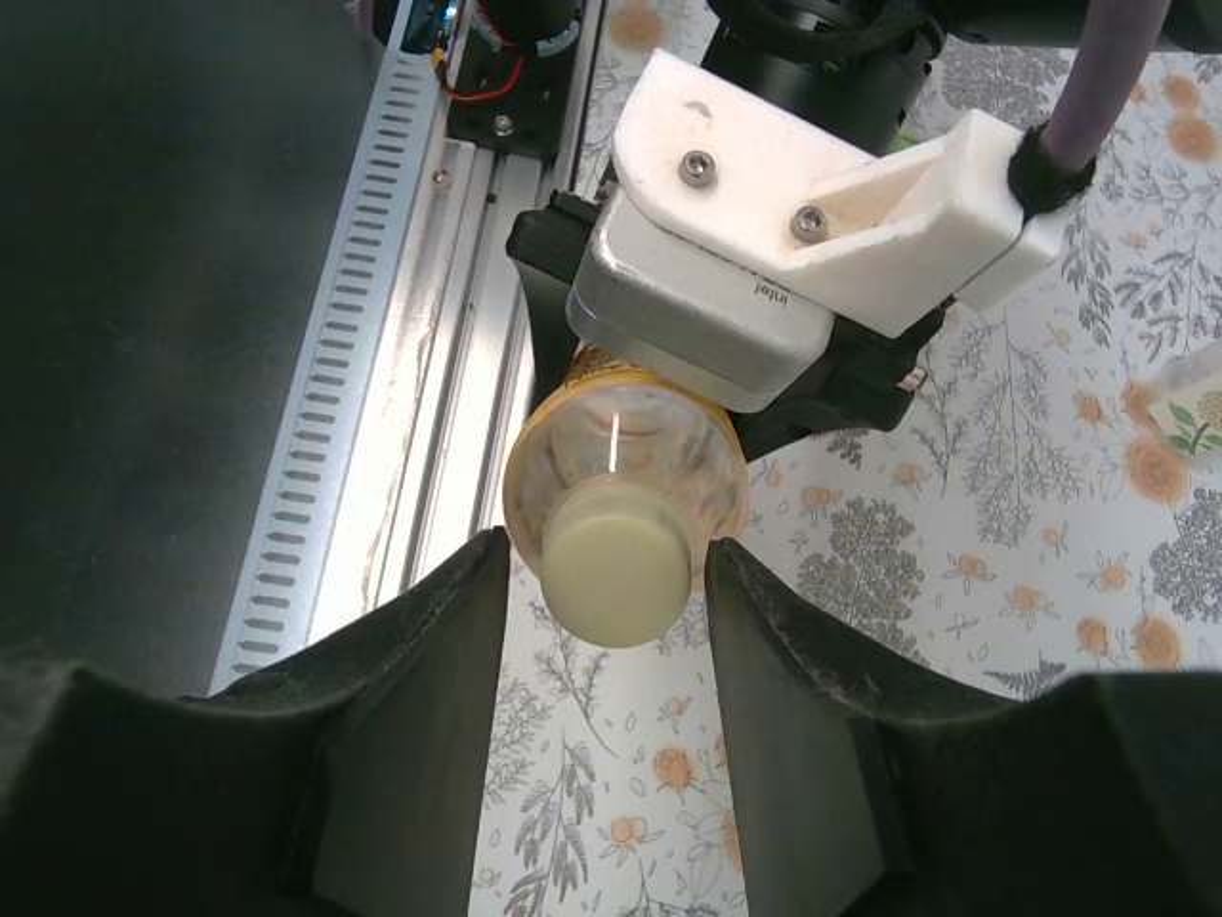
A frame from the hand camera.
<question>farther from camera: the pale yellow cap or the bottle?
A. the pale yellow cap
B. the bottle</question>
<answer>B</answer>
